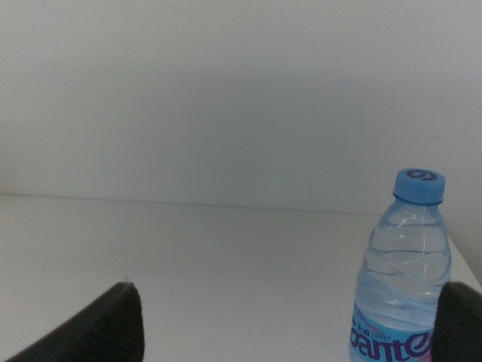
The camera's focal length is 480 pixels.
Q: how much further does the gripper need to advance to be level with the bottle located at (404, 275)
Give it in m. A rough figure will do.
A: 0.18 m
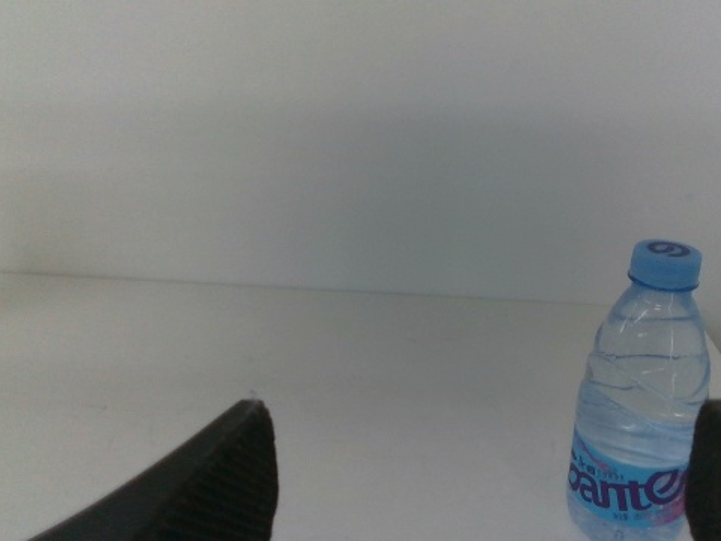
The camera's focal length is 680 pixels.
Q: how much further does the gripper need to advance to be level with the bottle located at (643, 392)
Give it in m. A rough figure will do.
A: 0.19 m
